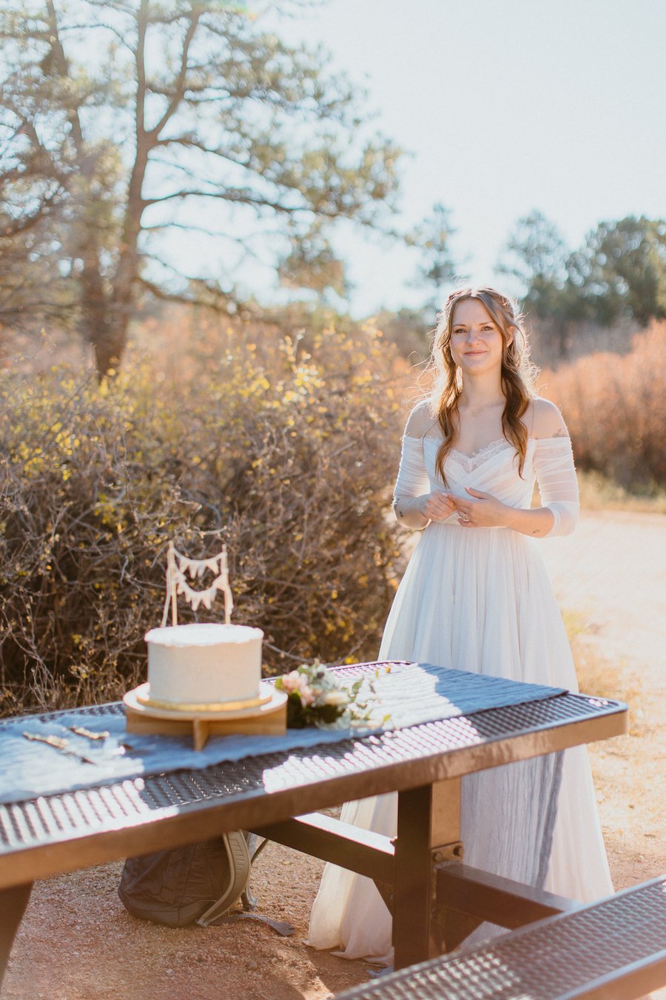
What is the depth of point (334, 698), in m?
2.104
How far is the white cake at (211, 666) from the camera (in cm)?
196.1
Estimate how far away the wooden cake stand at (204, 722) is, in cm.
199.8
